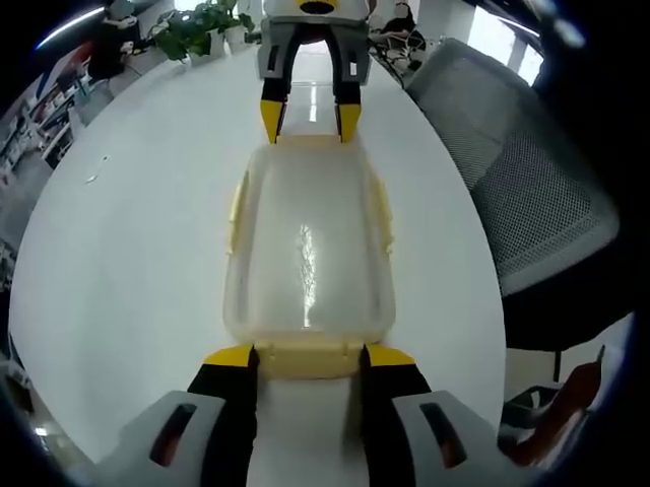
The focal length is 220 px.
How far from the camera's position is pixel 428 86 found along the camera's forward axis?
1.004 ft

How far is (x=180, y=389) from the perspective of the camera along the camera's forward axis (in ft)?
0.379

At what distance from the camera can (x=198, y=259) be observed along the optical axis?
16.4 centimetres

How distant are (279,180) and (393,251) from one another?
0.113m

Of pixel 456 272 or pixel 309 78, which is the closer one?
pixel 456 272

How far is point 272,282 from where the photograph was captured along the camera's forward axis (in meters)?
0.139

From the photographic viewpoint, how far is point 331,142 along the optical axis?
19.9cm

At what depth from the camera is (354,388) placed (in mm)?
126

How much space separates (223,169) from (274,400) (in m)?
0.223

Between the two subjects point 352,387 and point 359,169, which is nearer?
point 352,387

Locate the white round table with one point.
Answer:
[122, 254]

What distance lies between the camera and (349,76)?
14.7 cm

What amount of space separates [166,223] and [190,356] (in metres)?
0.132

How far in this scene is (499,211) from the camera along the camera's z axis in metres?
0.189

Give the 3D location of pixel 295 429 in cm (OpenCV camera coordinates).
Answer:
(-1.7, 13.1, 11.0)

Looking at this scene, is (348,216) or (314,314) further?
(348,216)

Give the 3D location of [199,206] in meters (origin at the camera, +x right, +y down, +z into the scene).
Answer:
(-0.118, -0.039, 0.187)

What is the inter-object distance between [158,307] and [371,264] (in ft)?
0.589
